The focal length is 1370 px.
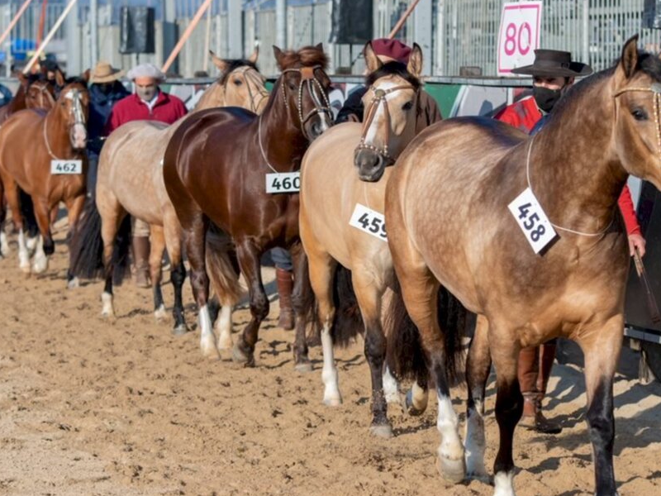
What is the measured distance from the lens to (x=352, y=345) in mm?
10025

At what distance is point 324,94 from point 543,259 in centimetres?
352

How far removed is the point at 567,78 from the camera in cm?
710

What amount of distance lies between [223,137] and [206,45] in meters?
9.64

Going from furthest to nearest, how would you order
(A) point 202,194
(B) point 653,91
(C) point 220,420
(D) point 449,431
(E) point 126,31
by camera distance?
(E) point 126,31 > (A) point 202,194 > (C) point 220,420 > (D) point 449,431 > (B) point 653,91

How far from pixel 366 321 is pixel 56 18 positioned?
23.3 m

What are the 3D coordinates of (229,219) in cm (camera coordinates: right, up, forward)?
(-69, 19, 931)

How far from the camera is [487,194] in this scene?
5595 mm

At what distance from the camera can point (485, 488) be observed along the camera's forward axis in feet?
20.3

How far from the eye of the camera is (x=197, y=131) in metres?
9.94

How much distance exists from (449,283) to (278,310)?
564 cm

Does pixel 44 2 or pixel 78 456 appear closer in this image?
pixel 78 456

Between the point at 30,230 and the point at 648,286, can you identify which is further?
the point at 30,230

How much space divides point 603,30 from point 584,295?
5.48m

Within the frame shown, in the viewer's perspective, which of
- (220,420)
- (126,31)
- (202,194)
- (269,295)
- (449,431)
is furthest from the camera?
(126,31)

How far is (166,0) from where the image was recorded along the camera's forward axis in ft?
69.3

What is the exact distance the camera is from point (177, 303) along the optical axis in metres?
10.6

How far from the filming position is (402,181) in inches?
256

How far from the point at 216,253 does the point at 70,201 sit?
10.7ft

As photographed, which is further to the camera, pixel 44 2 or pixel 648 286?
pixel 44 2

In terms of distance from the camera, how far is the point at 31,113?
553 inches

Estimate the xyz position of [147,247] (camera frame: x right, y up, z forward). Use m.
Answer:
(-1.75, 0.00, 13.06)

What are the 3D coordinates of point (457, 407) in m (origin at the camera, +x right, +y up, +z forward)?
(0.72, -0.91, 7.82)
